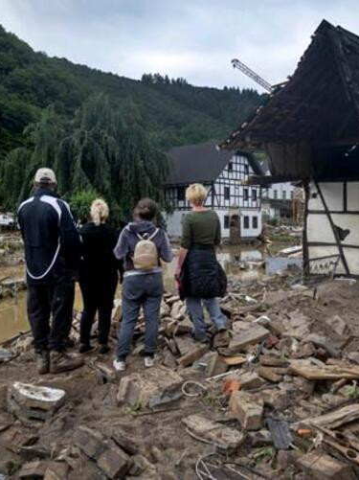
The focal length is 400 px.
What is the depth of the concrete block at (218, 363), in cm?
416.0
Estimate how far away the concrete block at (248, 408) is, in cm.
315.6
